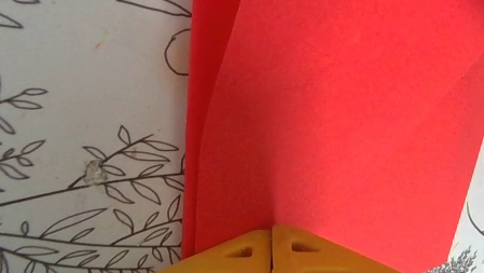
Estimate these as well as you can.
- how much do we shift the wrist sideways to center the fingers on the red sheet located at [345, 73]
Reply in plain English.
- Something like 1.5 centimetres to the right.
- Tell me the distance from the viewpoint to the red sheet. Reply in plain English.
- Around 8.8 centimetres.
